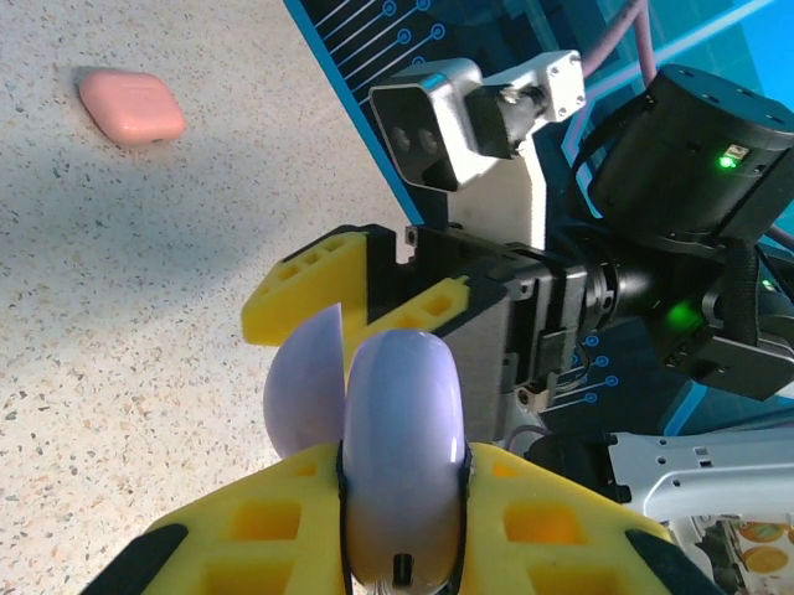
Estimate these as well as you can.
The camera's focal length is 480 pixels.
the pink case how wide
(Unit: m) 0.055 meters
What's the z-distance of the pink case from the camera, in m? 0.286 meters
